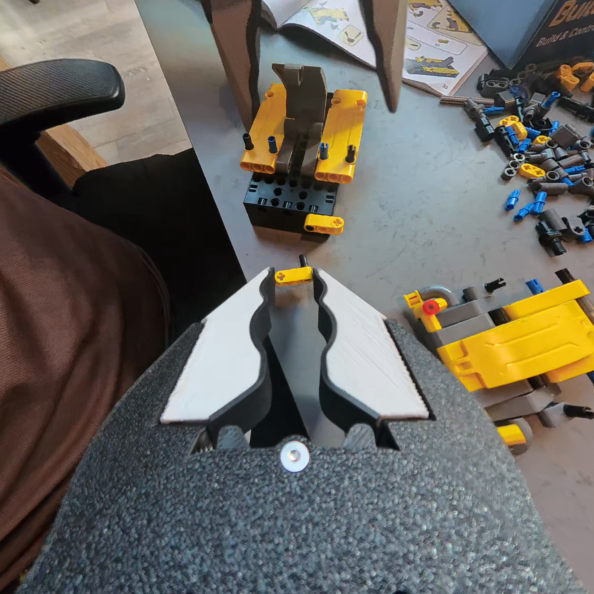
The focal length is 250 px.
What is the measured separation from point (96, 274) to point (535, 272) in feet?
1.106

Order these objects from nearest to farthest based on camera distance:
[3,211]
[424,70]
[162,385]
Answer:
[162,385] → [3,211] → [424,70]

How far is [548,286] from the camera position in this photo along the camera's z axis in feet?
0.497

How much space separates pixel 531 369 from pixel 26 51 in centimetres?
264.7

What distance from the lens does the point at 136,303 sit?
255 mm

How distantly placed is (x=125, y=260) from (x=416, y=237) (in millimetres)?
278

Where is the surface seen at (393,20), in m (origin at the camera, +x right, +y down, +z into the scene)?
(0.052, -0.149, 0.134)

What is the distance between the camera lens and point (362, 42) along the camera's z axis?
8.96 inches

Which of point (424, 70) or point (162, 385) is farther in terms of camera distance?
point (424, 70)

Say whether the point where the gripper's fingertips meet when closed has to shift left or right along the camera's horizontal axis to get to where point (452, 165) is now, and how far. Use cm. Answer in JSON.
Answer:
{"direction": "right", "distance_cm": 11.5}

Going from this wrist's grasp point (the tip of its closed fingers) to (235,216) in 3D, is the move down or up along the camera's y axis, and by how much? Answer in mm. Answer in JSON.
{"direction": "up", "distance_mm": 46}

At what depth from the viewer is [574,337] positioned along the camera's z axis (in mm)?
115

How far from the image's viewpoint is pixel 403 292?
157 millimetres

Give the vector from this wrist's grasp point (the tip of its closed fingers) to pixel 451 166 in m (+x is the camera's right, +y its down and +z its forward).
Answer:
(0.115, -0.083, 0.032)

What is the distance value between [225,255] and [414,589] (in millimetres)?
309

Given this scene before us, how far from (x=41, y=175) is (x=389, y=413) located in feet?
1.707

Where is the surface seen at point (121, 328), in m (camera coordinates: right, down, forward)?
(-0.160, 0.028, 0.228)

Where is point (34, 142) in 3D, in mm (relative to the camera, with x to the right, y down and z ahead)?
(-340, -200, 323)

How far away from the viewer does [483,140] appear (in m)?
0.188

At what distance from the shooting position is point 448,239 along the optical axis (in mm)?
166

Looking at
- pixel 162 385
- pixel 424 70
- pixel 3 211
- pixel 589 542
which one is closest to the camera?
pixel 162 385

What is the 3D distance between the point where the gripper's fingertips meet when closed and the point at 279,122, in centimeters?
10.3

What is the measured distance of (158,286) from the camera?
28.9 centimetres

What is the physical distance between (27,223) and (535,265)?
35.9 centimetres

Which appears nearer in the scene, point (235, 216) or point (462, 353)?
point (462, 353)

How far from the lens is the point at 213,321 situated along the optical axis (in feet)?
0.312

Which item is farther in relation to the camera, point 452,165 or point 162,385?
point 452,165
